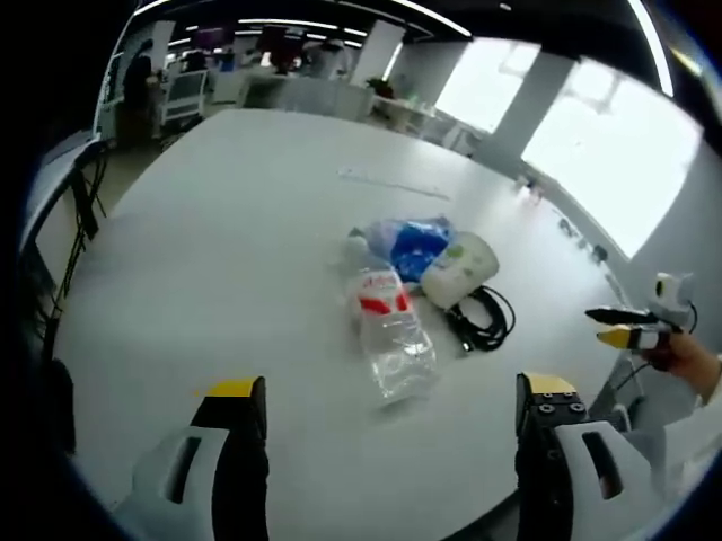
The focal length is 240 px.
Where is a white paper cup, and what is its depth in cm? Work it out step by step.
Pixel: (459, 268)
Edges: (442, 252), (473, 290)
Apparent size = √((473 − 442)² + (290 − 252)²) = 49 px
Real size ≈ 5.8 cm
Depth = focal length × real size / apparent size = 240 × 5.8 / 49 = 28.4 cm
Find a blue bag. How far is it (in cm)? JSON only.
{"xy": [415, 245], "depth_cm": 31.6}
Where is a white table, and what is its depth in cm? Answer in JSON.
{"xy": [226, 248], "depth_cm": 24.1}
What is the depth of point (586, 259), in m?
0.885
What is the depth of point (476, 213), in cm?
58.1
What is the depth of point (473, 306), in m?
0.325
